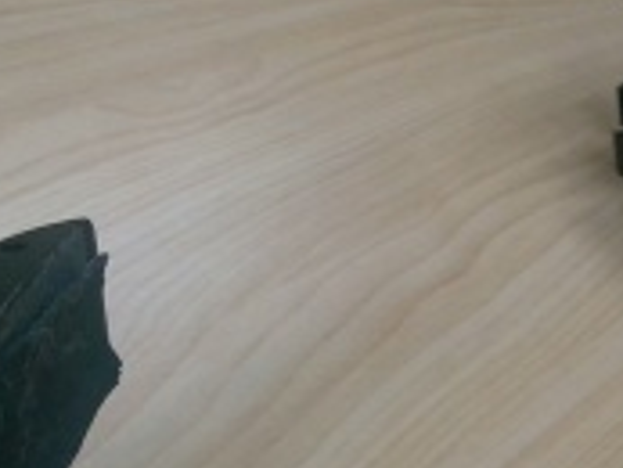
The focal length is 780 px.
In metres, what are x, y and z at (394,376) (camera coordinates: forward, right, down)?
(0.285, 0.031, 0.052)

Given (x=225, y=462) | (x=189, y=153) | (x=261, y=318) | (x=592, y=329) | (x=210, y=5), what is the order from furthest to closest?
(x=210, y=5), (x=592, y=329), (x=189, y=153), (x=261, y=318), (x=225, y=462)

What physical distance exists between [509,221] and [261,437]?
6.34 inches

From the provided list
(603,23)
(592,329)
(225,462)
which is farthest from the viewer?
(603,23)

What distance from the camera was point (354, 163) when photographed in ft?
1.101

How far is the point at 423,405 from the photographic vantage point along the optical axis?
282mm

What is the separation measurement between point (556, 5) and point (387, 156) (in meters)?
0.195

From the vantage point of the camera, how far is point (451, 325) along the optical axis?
307 millimetres

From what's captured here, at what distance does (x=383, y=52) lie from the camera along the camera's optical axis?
383mm

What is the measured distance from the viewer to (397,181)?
339 mm

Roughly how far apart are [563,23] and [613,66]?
0.039 meters

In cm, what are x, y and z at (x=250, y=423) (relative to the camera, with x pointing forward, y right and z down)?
(25.6, -2.0, 6.2)

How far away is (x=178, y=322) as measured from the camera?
0.876ft

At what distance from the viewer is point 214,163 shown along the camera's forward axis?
309mm

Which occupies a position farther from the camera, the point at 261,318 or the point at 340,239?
the point at 340,239

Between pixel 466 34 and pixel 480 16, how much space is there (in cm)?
2.2

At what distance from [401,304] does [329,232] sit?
40 mm

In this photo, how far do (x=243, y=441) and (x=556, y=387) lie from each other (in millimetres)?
133

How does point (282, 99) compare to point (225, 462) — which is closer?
point (225, 462)

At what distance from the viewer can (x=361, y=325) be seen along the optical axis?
0.958 feet

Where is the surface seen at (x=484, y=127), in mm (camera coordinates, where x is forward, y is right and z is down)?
(380, 85, -52)

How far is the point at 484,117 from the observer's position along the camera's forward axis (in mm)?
385

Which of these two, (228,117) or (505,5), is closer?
(228,117)
